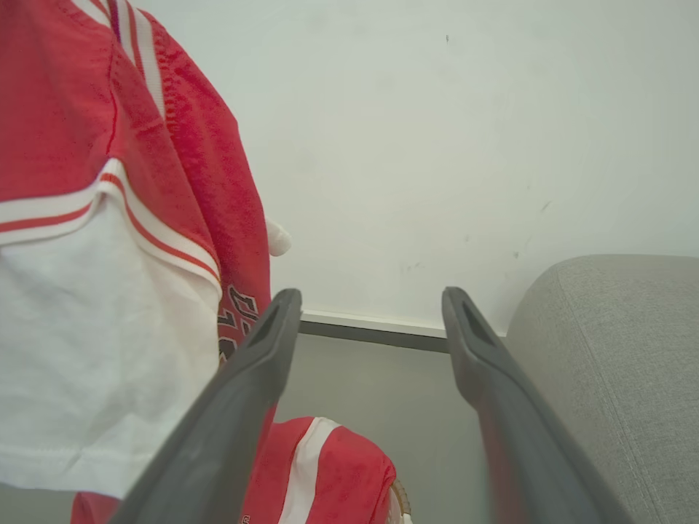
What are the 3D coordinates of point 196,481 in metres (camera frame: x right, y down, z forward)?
(-0.026, 0.037, 0.059)

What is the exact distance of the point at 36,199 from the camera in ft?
0.457

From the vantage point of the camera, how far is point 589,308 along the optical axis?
34.9 cm

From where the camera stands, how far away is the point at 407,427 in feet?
1.989

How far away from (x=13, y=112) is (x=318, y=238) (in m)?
0.585

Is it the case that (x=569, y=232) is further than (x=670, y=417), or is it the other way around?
(x=569, y=232)

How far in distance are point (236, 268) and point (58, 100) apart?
0.101m

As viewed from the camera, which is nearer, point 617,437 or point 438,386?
point 617,437

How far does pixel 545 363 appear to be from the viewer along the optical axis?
35.5cm

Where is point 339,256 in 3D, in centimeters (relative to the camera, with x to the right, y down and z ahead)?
(-1.7, -1.1, 72.9)

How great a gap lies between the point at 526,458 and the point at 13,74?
0.702 ft

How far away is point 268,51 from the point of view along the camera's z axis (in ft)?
1.976

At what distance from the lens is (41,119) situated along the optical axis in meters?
0.145

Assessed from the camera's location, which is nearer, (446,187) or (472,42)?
(472,42)

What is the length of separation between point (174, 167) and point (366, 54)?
19.36 inches

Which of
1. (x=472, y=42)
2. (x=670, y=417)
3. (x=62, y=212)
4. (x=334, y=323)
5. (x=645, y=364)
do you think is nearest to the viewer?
(x=62, y=212)

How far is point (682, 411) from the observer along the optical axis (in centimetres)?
21.8

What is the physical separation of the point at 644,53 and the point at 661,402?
0.473 m

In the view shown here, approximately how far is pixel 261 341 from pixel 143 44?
0.515ft

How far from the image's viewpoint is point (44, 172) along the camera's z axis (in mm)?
141

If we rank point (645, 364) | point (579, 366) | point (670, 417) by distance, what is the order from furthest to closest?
point (579, 366) → point (645, 364) → point (670, 417)

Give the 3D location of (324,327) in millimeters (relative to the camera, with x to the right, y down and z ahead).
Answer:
(-56, 153, 826)

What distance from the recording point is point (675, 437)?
20.7 centimetres
